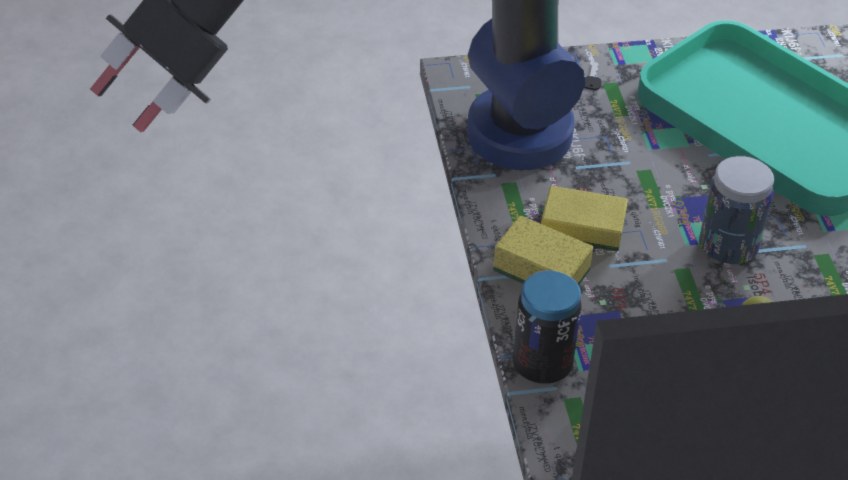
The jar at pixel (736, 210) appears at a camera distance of 173 cm.
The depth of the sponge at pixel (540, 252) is 175 cm.
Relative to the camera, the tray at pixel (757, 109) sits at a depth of 199 cm.
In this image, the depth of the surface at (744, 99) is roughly 200 cm.
